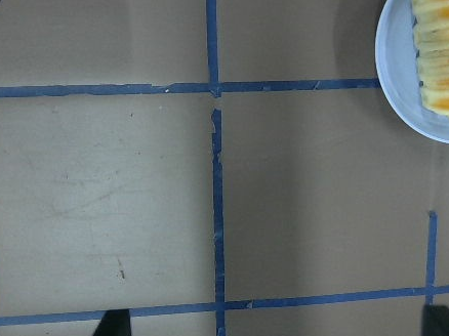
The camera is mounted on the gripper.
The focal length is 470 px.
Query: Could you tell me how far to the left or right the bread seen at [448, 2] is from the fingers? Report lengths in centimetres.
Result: Right 18.7 centimetres.
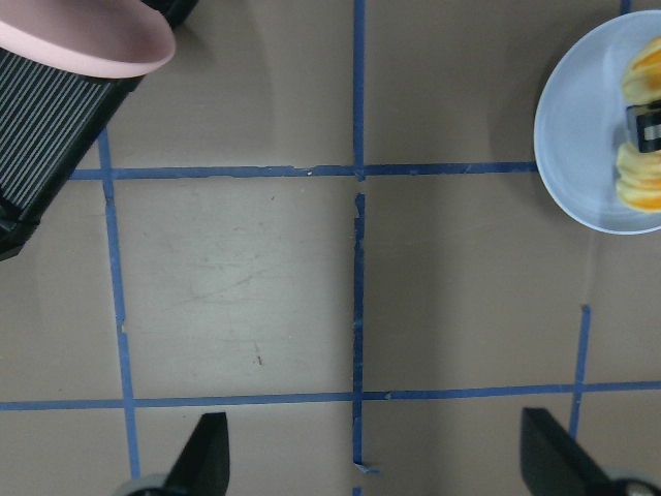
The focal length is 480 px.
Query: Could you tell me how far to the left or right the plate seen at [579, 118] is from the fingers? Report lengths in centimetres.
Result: Right 23.0 centimetres.
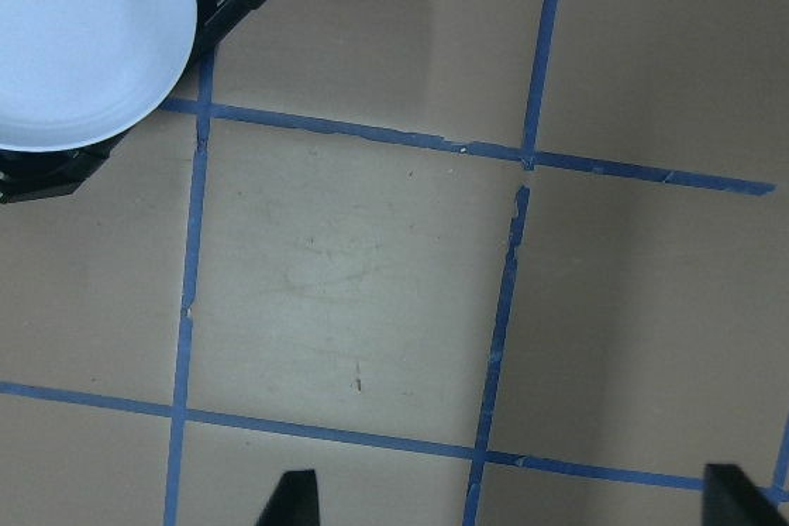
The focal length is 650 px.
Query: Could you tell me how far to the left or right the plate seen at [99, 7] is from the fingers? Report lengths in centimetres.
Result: Left 25.4 centimetres.
